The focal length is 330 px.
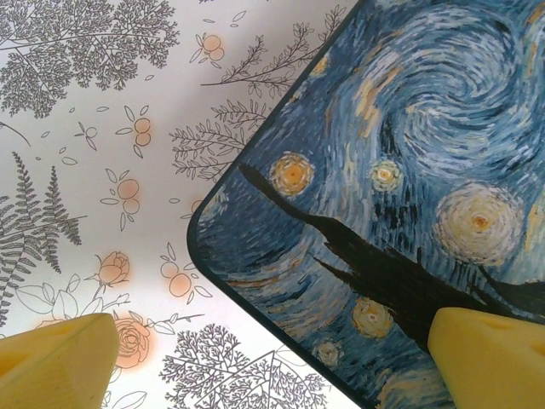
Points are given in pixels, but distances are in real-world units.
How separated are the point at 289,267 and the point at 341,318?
22 mm

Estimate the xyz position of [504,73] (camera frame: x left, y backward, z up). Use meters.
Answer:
(-0.075, -0.107, 0.043)

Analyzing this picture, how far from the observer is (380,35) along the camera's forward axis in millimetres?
114

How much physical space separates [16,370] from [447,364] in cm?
10.5

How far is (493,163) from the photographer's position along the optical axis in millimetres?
103

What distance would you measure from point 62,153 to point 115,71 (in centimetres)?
5.8

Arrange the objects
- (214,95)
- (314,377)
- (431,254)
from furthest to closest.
1. (214,95)
2. (314,377)
3. (431,254)

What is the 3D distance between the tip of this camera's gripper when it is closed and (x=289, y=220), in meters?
0.032

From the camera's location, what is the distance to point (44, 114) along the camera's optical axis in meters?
0.197

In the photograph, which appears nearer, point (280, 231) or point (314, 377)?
point (280, 231)

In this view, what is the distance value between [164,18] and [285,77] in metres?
0.083

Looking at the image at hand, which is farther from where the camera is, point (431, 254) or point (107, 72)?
point (107, 72)

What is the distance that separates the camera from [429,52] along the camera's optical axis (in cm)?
11.1

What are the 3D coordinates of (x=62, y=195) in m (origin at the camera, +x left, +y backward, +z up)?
(0.123, -0.190, 0.005)

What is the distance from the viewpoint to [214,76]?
0.613ft

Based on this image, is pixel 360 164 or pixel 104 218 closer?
pixel 360 164

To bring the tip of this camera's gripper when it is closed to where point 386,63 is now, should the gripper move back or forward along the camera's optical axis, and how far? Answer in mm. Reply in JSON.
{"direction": "forward", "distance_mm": 18}

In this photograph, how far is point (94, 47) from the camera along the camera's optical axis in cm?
19.8

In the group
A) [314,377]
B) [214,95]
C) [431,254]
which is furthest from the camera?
[214,95]

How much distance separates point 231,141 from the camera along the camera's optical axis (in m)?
0.182

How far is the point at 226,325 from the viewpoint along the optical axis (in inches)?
6.75

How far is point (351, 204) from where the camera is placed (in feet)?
0.343

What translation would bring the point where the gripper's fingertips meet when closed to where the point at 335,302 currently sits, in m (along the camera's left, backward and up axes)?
(-0.016, -0.006, 0.005)

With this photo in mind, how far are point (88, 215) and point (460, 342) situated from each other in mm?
187

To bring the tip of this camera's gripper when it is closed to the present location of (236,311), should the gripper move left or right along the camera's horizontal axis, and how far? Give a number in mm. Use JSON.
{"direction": "left", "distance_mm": 22}

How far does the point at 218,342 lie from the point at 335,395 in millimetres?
64

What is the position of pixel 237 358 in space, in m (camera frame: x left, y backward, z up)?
(0.020, -0.169, -0.078)
